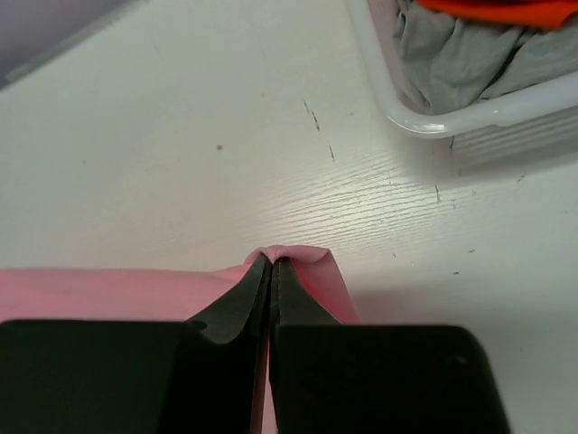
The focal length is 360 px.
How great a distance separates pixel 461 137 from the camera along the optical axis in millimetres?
300

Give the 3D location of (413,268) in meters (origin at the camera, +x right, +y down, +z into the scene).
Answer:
(0.108, 0.040, 0.307)

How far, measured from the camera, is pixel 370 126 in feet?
1.081

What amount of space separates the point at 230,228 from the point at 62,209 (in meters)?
0.263

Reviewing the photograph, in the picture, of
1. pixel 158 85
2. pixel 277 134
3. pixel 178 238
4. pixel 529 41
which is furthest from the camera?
pixel 158 85

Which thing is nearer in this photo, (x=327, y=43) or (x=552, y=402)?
(x=552, y=402)

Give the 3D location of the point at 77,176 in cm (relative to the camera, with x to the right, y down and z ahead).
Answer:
(-28.2, -6.1, 46.6)

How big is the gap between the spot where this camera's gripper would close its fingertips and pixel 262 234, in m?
0.214

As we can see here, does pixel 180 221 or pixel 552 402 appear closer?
pixel 552 402

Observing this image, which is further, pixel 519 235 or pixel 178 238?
pixel 178 238

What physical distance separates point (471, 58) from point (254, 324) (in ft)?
0.947

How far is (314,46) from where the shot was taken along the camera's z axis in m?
0.356

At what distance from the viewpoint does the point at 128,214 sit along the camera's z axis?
16.89 inches

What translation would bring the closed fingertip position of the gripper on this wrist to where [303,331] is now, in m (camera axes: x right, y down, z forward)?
(0.008, -0.006, -0.115)

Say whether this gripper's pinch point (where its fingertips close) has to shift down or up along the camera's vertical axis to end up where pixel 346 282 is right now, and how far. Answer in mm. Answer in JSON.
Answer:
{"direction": "down", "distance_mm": 39}

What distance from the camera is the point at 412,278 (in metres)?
0.307

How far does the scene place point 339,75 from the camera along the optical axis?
1.130 ft

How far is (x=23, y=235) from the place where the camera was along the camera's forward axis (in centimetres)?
49.8

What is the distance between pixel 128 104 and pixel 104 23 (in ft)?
0.442

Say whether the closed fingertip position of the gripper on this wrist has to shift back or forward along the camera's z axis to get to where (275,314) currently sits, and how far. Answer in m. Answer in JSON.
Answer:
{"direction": "back", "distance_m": 0.063}

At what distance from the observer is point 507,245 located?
0.926 feet

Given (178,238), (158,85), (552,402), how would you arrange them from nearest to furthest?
1. (552,402)
2. (178,238)
3. (158,85)

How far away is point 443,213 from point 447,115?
114mm

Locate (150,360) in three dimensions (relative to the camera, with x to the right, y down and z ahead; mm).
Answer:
(-13, 12, 32)

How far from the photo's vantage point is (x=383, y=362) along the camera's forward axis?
0.104 feet

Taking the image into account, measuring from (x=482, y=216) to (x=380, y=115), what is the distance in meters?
0.126

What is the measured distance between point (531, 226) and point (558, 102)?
0.393 ft
